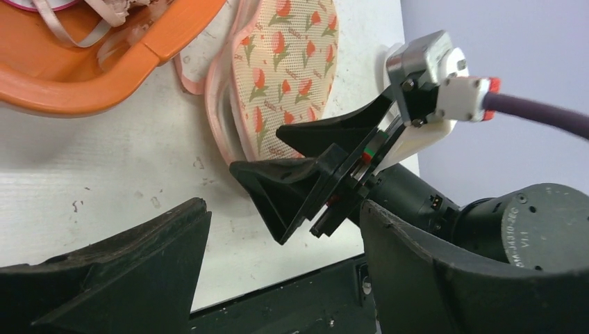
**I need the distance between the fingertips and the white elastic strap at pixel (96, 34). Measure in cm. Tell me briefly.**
The white elastic strap at pixel (96, 34) is 22.4 cm away.

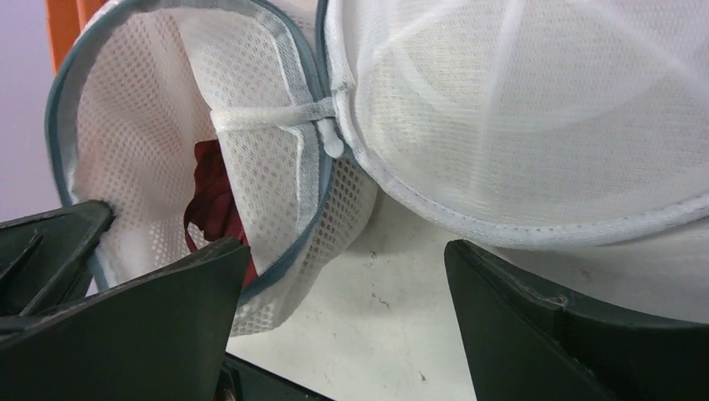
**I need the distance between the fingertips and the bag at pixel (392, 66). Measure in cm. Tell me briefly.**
The bag at pixel (392, 66) is 7.1 cm away.

